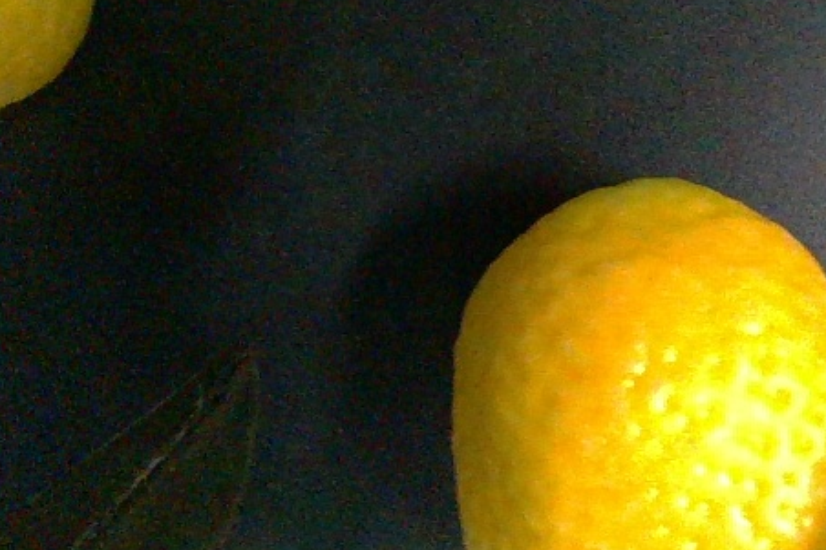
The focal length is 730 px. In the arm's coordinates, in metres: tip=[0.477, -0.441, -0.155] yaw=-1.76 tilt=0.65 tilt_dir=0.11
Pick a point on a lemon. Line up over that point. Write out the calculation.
Lemon: pixel (671, 461)
Where the gripper would land: (552, 376)
Error right in the picture: about 0.015 m
Error up in the picture: about -0.005 m
Picture right, in the arm's axes = (cos(yaw), sin(yaw)) = (cos(-1.76), sin(-1.76)) = (-0.188, -0.982)
Picture up, in the arm's axes = (-sin(yaw), cos(yaw)) = (0.982, -0.188)
Move = error right * picture right + error up * picture up = 0.015 * (-0.188, -0.982) + (-0.005) * (0.982, -0.188) = (-0.008, -0.014) m
Goal = tip + move = (0.477, -0.441) + (-0.008, -0.014) = (0.469, -0.455) m
Length of the move = sqrt((-0.008)^2 + (-0.014)^2) = 0.016 m
Lined up before moving (within 0.02 m)? 0.016 < 0.02, so yes
